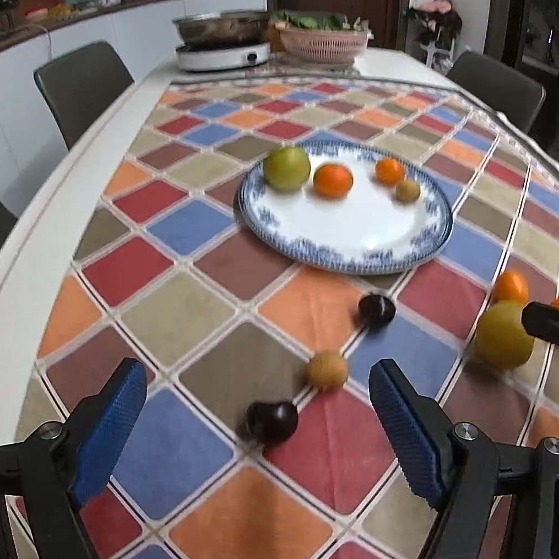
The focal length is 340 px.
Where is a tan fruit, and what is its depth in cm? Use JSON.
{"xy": [326, 369], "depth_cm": 19.2}
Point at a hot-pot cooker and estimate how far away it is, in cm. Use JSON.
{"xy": [221, 41], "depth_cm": 67.2}
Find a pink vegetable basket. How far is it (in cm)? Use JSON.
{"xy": [325, 40], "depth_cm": 63.4}
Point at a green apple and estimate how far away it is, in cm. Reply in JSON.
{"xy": [287, 168], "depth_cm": 31.7}
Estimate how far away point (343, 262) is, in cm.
26.2
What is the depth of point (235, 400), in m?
0.203
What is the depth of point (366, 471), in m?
0.167
